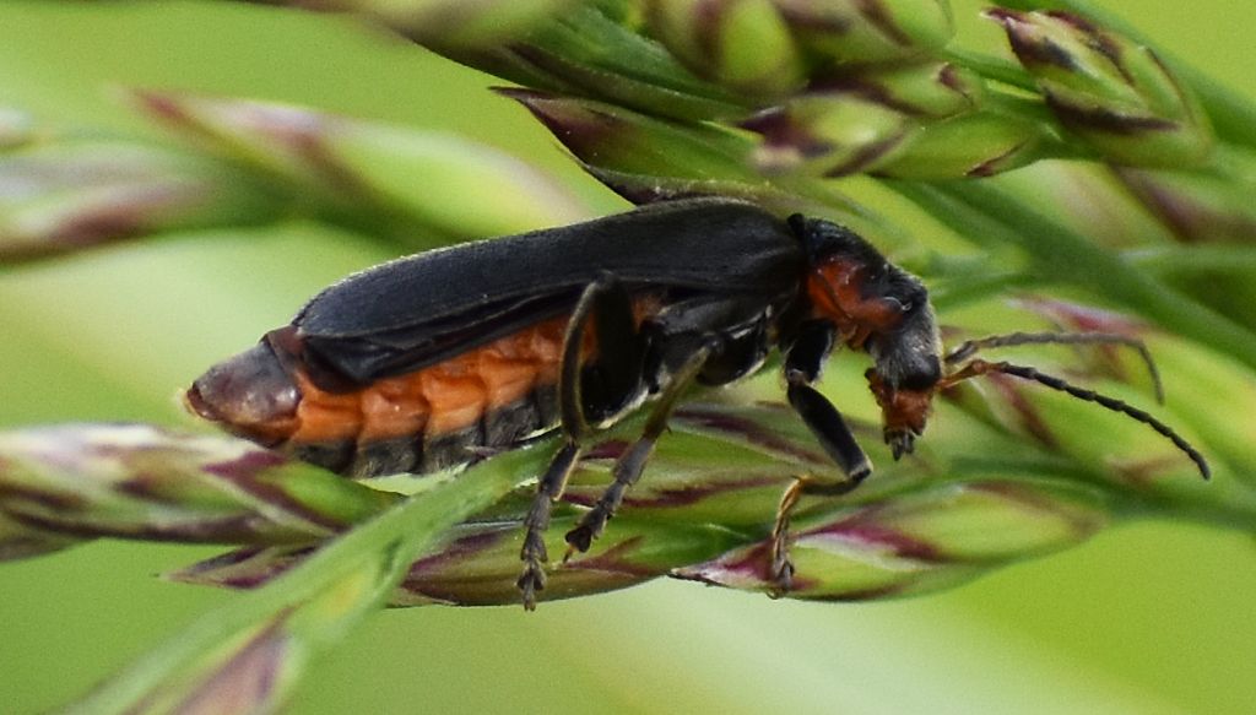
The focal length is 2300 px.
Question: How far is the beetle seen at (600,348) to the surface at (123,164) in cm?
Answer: 1.0 cm

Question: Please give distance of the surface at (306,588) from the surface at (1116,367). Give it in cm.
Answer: 1.4 cm

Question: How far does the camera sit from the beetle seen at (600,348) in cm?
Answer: 4.0 cm

